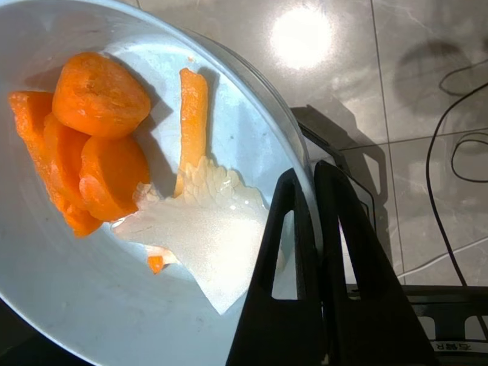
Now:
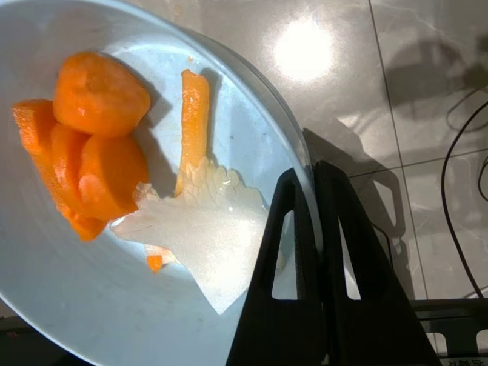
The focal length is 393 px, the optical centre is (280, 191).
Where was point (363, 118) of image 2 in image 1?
[358, 99]
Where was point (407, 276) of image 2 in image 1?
[386, 239]
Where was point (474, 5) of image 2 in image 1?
[458, 9]
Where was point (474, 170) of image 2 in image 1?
[448, 149]
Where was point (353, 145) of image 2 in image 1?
[348, 122]
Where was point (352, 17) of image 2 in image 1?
[355, 11]
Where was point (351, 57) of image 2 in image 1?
[352, 45]
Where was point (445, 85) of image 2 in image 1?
[429, 76]
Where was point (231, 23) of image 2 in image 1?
[251, 8]
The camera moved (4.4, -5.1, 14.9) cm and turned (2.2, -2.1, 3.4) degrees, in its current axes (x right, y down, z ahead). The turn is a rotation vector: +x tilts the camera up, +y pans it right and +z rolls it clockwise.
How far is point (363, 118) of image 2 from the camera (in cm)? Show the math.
Match in image 1: (358, 99)
Lens distortion: small
With the camera's turn undone = (358, 99) rotated by (-2.2, 2.1, -3.4) degrees = (367, 109)
Parallax in y = 109 - 118 = -9 px, too small to triangulate
Depth by eye: about 88.3 cm
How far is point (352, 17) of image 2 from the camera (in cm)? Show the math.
Match in image 1: (355, 11)
Lens distortion: small
With the camera's turn undone = (355, 11) rotated by (-2.2, 2.1, -3.4) degrees = (358, 23)
Parallax in x = 358 - 352 = 6 px, too small to triangulate
Depth by eye: about 82.0 cm
